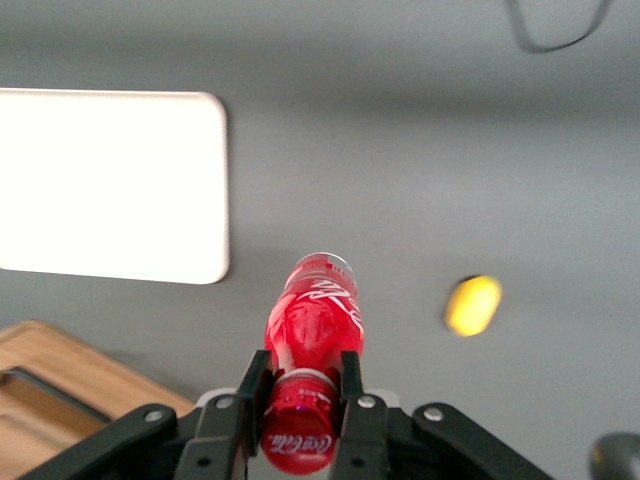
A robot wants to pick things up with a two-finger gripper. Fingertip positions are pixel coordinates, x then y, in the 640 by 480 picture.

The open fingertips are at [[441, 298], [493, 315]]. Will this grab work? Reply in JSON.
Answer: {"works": true}

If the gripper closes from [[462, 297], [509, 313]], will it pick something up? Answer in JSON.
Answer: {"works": false, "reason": "finger_hits_object"}

